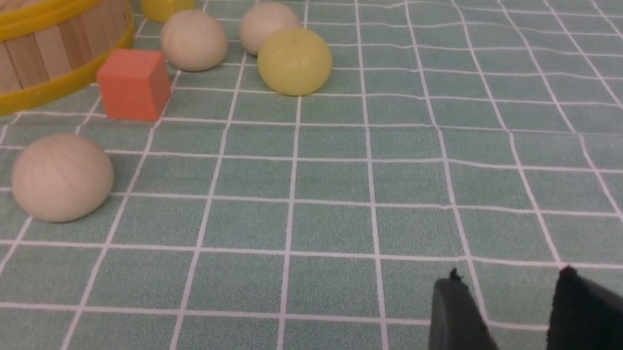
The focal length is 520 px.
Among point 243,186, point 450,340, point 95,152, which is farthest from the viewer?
point 243,186

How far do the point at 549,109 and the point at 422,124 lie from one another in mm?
98

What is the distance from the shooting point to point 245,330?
0.24 m

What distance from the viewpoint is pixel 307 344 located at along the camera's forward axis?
0.24m

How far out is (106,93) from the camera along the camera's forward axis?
1.173ft

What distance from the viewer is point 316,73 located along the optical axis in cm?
38.6

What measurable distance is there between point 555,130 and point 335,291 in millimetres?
211

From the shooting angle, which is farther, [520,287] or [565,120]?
[565,120]

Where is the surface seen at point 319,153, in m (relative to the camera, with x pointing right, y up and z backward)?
(0.005, 0.014, -0.347)

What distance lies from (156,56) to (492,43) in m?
0.28

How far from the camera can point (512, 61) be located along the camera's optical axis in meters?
0.44

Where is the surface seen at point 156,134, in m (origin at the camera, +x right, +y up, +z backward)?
(-0.106, 0.028, -0.359)

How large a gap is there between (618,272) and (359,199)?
141 mm

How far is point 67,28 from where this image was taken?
0.37 metres

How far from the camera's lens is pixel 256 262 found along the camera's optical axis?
276mm

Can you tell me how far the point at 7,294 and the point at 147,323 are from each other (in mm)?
75

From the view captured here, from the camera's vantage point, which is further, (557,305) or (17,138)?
(17,138)

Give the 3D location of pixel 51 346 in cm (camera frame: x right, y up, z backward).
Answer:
(-11.9, -7.8, -23.8)

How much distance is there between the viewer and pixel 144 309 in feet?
0.83

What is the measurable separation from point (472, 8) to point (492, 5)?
0.074 ft

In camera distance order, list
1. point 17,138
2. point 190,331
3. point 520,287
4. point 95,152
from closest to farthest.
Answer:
point 190,331, point 520,287, point 95,152, point 17,138

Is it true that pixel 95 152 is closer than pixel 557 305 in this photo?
No

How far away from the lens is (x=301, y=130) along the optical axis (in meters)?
0.37
